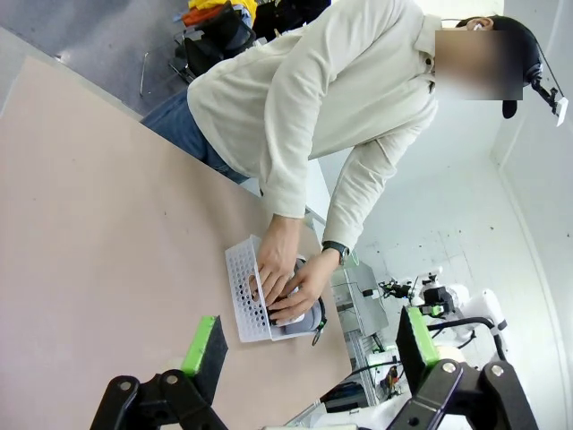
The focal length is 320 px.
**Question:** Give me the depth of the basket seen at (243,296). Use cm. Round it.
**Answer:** 62

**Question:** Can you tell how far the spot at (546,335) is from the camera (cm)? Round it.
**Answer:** 251

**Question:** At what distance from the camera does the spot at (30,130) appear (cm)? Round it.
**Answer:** 32

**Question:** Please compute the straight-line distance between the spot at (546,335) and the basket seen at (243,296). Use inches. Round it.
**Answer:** 142

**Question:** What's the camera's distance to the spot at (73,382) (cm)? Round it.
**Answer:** 27

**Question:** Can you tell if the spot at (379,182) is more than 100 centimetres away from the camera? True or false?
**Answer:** false

